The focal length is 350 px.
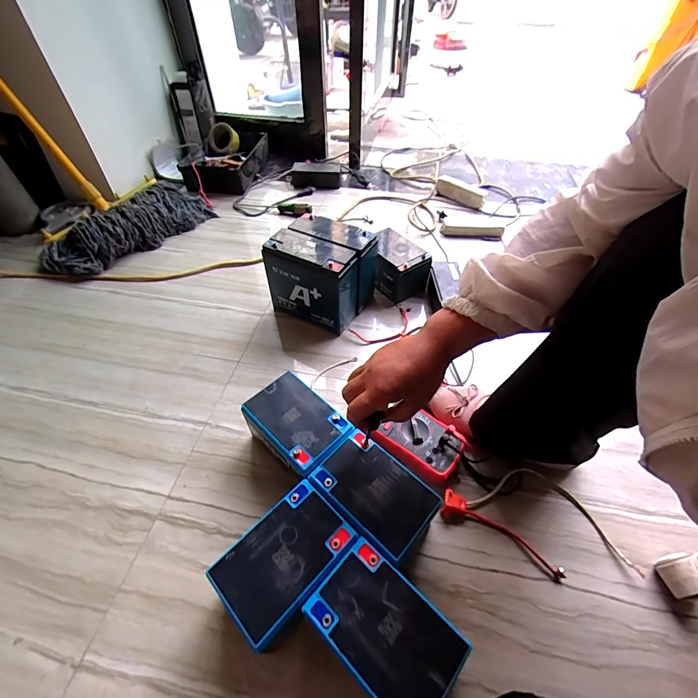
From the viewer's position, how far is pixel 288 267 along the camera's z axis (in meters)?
0.674

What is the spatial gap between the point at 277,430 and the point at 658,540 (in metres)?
0.564

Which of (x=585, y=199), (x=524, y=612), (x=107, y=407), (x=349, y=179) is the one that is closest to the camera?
(x=585, y=199)

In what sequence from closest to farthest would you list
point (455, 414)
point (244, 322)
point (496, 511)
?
point (496, 511) → point (455, 414) → point (244, 322)

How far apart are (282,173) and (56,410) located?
913mm

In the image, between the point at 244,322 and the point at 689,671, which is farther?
the point at 244,322

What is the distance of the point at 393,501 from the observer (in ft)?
1.449

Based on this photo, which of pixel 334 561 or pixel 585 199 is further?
pixel 334 561

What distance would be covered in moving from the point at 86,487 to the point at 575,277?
2.380 feet

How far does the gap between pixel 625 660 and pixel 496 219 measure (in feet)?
3.167

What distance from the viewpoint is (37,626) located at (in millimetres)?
438

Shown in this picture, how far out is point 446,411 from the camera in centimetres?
59.4

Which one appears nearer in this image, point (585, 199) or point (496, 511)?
point (585, 199)

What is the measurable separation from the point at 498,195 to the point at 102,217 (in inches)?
44.49

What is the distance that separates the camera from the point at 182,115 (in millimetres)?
1224

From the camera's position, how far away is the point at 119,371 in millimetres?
695

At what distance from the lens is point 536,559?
1.590 feet

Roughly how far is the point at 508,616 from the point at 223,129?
150.9 cm

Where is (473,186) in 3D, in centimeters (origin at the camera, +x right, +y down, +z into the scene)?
(39.5, -51.5, 111.3)

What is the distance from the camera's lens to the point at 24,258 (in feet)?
3.085

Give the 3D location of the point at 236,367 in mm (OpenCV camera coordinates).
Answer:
(-223, 38, 694)

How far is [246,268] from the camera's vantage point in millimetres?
896

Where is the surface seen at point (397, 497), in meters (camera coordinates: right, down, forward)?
(0.061, 0.188, 0.445)
